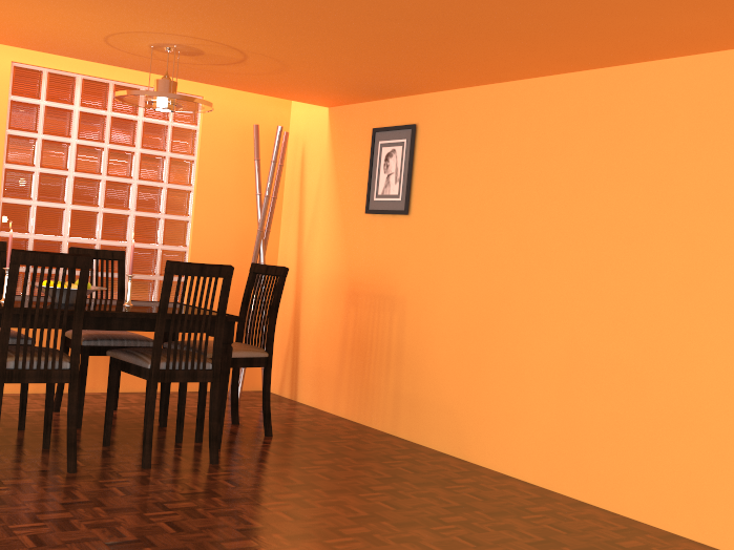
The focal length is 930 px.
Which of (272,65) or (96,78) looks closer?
(272,65)

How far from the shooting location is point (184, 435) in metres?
4.21

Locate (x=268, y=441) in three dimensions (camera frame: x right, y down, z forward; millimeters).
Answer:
(-452, 760, 4253)

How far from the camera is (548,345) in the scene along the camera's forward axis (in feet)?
12.7

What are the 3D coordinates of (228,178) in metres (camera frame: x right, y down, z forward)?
(-0.82, -0.57, 5.48)

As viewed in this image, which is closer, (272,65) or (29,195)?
(272,65)

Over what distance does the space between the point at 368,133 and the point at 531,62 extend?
1439 mm

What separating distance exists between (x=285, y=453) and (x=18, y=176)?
6.86 ft

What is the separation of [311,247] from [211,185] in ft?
2.26

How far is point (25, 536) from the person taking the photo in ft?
8.67

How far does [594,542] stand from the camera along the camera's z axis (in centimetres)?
314

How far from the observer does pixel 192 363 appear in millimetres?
3665

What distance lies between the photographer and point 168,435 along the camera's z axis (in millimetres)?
4185

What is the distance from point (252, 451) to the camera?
4004 millimetres

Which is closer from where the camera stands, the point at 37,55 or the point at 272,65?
the point at 272,65

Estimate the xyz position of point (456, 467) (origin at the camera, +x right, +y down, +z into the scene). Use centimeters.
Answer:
(39, 84, 408)

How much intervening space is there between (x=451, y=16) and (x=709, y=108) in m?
0.99

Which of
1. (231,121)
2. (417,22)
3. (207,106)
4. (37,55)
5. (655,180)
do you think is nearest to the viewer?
(417,22)

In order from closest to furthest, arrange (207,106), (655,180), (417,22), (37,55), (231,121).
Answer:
(417,22), (655,180), (207,106), (37,55), (231,121)

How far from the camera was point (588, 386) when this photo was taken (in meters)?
3.69

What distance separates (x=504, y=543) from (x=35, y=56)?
135 inches

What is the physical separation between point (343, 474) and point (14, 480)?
49.4 inches

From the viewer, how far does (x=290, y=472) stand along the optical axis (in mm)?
3696
